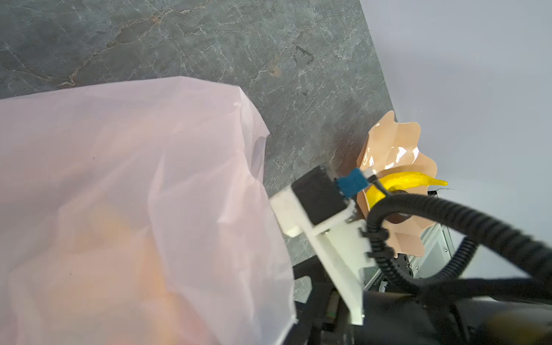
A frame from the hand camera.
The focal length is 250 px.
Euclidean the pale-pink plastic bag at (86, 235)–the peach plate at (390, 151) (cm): 53.6
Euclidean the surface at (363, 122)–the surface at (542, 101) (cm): 30.7
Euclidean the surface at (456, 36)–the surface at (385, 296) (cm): 56.4
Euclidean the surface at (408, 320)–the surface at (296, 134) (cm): 30.5
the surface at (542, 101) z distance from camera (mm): 510
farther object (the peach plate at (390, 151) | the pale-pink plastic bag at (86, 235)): peach plate
